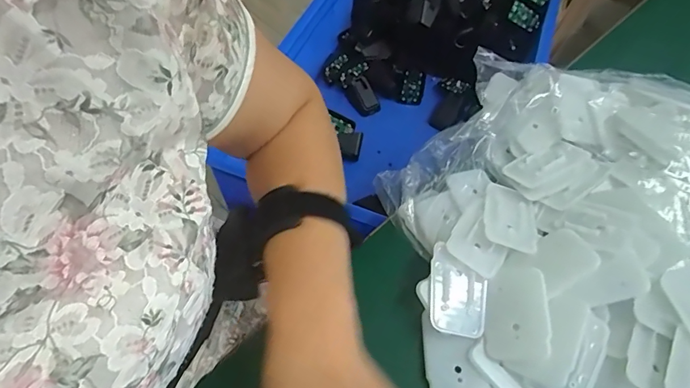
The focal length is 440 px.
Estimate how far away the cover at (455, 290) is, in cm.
33.3
